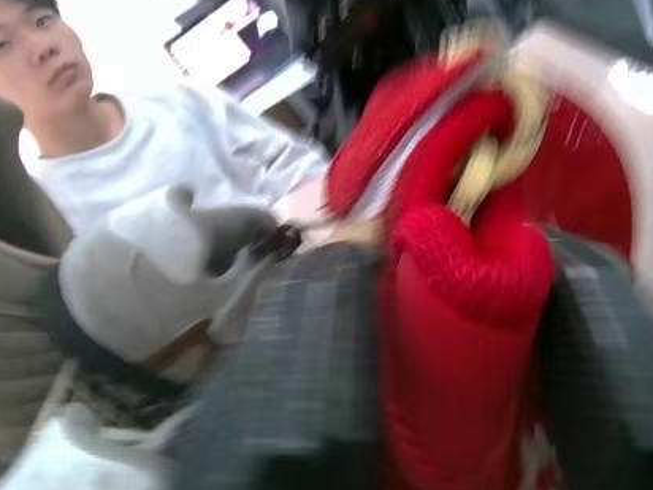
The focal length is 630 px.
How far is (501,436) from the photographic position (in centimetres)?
7.9

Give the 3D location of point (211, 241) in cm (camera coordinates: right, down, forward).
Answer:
(-3.9, -0.2, 22.5)

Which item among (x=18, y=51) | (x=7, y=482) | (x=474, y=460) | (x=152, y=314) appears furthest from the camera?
(x=18, y=51)

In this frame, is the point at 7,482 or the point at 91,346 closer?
the point at 7,482

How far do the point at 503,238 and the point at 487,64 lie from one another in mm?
29

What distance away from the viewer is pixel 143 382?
0.233 meters

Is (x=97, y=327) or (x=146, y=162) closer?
(x=97, y=327)

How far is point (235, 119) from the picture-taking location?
3.095 ft

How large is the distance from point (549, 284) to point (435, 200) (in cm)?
1.7

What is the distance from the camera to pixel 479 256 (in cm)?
6.8

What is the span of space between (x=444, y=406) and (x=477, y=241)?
0.064 feet

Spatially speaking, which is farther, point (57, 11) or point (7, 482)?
point (57, 11)

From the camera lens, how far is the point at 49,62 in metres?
0.891

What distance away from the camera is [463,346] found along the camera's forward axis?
6.7 cm

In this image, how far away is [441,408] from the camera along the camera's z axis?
73 mm

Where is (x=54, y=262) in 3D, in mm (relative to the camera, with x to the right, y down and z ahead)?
(-98, 6, 239)

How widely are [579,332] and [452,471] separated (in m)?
0.025

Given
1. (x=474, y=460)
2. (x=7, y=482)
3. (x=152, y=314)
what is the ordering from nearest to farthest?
1. (x=474, y=460)
2. (x=7, y=482)
3. (x=152, y=314)

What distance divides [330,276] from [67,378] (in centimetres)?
18.6

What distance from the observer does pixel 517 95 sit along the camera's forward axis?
8.5cm

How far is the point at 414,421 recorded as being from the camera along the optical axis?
2.93 inches

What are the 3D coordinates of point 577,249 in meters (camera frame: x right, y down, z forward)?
(0.031, 0.001, 0.075)
